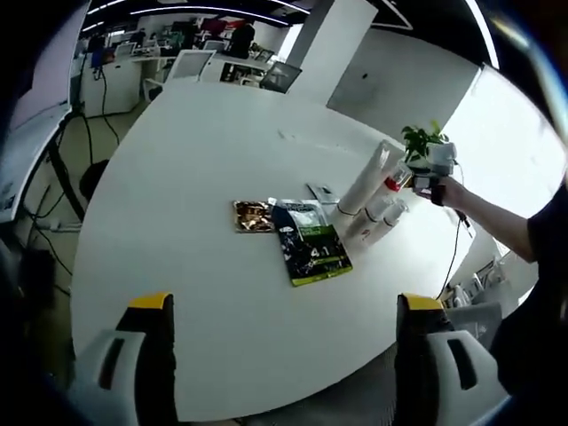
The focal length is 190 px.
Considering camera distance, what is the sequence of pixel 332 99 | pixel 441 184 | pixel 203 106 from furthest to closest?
pixel 332 99 > pixel 203 106 > pixel 441 184

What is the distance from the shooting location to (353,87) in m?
2.756

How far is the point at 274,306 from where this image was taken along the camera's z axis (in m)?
0.219

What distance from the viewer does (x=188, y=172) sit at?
310mm

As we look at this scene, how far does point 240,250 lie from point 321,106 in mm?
1110

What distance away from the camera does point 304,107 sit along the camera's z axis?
2.833 ft

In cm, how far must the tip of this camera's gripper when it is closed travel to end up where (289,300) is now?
12.6

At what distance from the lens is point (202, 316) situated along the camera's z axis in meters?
0.178

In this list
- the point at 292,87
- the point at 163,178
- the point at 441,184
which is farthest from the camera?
the point at 292,87

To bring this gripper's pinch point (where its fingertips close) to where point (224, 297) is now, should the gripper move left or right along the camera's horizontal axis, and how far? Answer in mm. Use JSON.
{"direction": "left", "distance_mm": 75}

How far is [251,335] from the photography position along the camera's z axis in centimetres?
18.4

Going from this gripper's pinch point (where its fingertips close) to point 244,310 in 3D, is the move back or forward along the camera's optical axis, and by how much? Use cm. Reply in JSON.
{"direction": "forward", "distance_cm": 7.8}

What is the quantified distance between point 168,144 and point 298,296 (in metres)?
0.403

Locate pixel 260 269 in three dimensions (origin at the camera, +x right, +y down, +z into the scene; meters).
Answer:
(-0.037, 0.077, 0.247)

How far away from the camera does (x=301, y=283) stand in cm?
25.1

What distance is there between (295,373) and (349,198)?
0.287m

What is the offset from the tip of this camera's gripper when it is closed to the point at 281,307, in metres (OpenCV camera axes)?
(-0.005, 0.072, 0.097)

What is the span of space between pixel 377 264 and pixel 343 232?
0.098m

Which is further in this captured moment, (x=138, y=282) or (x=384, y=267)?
(x=384, y=267)

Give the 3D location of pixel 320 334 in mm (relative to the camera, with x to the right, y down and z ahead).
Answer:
(45, 163, 211)

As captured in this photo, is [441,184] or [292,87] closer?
[441,184]

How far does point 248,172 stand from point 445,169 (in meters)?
0.431

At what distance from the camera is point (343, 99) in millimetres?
3019

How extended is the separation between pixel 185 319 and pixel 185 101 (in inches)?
26.00

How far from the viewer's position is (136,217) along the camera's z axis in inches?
8.43

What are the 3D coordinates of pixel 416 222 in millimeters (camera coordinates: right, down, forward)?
(439, 32, 525)

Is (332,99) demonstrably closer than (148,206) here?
No
